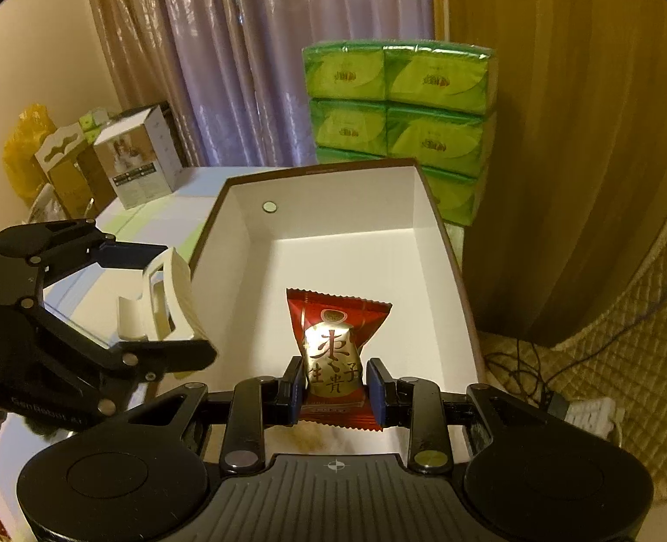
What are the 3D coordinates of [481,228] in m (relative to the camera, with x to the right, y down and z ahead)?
(0.290, -0.086, 0.584)

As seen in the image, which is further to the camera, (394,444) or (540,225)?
(540,225)

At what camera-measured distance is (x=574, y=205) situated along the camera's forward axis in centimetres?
44.3

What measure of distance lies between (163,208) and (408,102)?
52.7 cm

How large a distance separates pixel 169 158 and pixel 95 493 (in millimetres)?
770

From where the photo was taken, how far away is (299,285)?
0.403 m

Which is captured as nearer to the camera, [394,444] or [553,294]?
[394,444]

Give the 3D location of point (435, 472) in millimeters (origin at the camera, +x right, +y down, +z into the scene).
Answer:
(20, 38, 51)

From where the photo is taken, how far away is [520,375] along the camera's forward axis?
57.3 cm

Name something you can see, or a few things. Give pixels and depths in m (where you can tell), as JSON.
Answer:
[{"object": "power strip", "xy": [592, 417], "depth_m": 0.380}, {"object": "tissue packs", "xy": [397, 96], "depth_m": 0.366}, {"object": "white holder", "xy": [172, 297]}]

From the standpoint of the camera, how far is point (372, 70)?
0.351m

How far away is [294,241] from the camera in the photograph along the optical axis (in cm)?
46.0

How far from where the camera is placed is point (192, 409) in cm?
7.0

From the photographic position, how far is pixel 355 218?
43.7 cm

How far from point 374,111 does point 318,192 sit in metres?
0.135

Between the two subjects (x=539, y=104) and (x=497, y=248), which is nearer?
(x=539, y=104)

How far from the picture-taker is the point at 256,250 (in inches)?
17.73

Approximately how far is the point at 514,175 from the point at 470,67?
236 mm
